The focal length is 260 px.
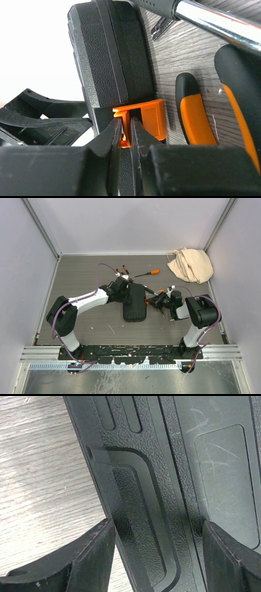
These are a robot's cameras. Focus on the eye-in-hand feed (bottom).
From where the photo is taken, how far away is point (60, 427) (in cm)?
18.4

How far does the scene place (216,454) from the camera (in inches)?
5.30

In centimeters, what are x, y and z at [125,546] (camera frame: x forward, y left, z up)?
(14.3, 0.3, -2.9)

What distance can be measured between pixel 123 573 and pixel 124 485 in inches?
4.64

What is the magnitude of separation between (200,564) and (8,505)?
0.14m

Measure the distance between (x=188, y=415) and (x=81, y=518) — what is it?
0.385ft

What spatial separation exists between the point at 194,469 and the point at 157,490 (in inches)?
0.88

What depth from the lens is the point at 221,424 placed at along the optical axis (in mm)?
130

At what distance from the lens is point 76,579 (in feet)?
0.28

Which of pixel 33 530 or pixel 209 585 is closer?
pixel 209 585

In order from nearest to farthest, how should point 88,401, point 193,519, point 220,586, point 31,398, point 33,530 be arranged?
point 220,586
point 88,401
point 193,519
point 31,398
point 33,530

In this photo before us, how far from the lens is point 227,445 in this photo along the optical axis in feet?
0.44

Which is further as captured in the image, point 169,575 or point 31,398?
point 31,398

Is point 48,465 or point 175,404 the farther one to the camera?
point 48,465

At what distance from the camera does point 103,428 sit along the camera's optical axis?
122mm

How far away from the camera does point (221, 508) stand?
0.472ft

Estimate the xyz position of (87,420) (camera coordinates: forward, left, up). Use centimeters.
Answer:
(12.3, 2.0, 3.4)

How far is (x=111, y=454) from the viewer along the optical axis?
0.13 m

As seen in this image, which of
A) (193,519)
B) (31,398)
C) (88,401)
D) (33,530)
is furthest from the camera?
(33,530)

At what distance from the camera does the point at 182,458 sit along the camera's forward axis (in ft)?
0.43

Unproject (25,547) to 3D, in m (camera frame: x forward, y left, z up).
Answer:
(0.205, 0.079, -0.041)

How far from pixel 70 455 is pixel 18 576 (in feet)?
0.43
